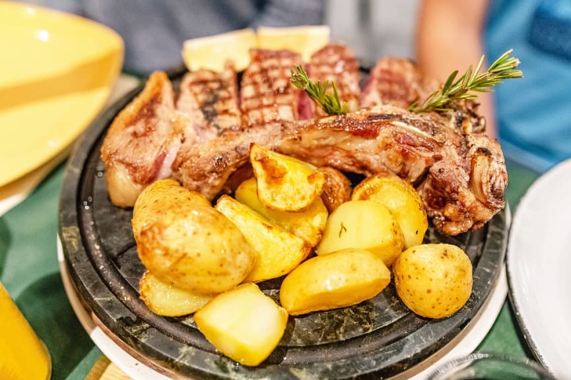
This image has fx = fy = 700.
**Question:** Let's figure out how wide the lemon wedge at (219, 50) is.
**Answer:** Close to 2.6 cm.

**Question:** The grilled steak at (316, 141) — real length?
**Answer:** I'd put the grilled steak at (316, 141) at 21.2 cm.

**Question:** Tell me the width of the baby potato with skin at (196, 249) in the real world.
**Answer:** 3.9 cm, roughly.

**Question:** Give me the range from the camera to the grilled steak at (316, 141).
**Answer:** Around 37.8 cm.

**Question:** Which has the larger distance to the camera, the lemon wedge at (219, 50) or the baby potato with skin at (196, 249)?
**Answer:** The lemon wedge.

